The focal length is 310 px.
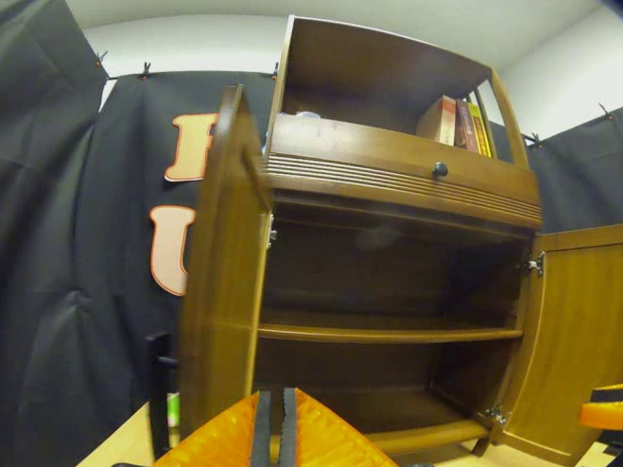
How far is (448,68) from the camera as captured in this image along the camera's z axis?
704 millimetres

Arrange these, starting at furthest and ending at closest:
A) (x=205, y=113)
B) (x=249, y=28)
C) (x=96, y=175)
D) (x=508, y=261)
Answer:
(x=249, y=28) → (x=205, y=113) → (x=96, y=175) → (x=508, y=261)

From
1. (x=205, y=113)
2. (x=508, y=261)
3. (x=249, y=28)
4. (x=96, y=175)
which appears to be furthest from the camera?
(x=249, y=28)

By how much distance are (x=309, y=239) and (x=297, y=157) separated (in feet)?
1.17

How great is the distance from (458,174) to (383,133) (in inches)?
6.31

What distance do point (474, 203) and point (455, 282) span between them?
1.353ft

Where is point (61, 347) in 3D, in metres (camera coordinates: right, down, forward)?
(-0.722, 0.369, 0.599)

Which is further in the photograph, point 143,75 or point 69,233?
point 143,75

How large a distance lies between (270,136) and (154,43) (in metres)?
1.44

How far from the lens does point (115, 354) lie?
0.80 metres

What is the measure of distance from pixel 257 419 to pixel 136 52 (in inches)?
70.97

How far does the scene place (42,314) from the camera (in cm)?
56.2

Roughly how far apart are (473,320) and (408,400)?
307 mm

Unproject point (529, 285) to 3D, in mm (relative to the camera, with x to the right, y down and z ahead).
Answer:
(468, 112, 512)

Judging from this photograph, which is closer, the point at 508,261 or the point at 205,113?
the point at 508,261

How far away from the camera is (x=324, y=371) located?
745 millimetres

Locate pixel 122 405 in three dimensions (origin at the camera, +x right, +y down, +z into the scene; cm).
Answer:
(-66.0, 69.2, 75.7)

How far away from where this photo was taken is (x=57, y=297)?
63.4cm

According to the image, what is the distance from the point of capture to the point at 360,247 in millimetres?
811

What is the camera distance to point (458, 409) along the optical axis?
0.59 meters

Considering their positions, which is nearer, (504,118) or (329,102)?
(504,118)

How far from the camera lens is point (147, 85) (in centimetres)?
101.0

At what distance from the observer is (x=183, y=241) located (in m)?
0.91
